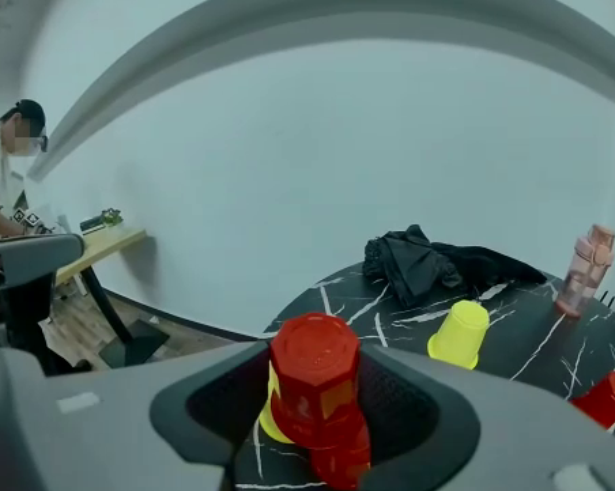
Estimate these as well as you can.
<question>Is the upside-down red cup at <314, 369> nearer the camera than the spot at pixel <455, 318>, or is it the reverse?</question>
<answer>The upside-down red cup at <314, 369></answer>
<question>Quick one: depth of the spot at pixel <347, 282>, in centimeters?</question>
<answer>Around 41.3 cm</answer>
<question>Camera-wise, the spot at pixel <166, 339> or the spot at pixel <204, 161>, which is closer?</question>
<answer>The spot at pixel <204, 161></answer>
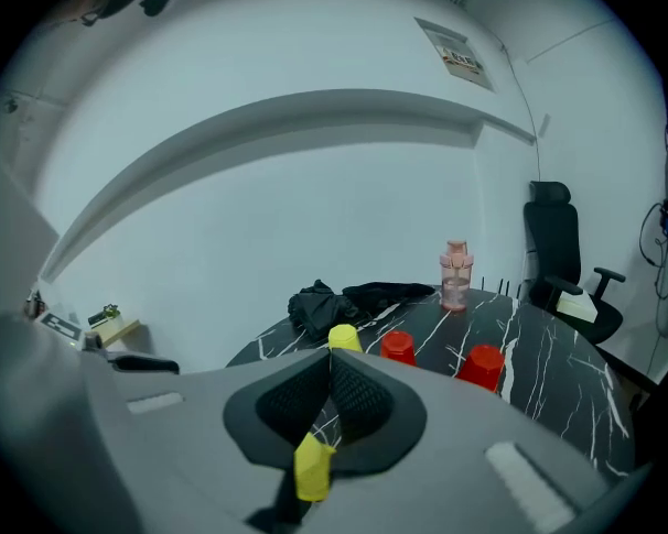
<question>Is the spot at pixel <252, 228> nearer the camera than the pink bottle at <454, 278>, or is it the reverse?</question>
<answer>The pink bottle at <454, 278></answer>
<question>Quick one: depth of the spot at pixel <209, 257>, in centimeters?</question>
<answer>Around 64.4 cm</answer>
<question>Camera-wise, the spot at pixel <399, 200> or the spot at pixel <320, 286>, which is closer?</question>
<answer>The spot at pixel <320, 286></answer>
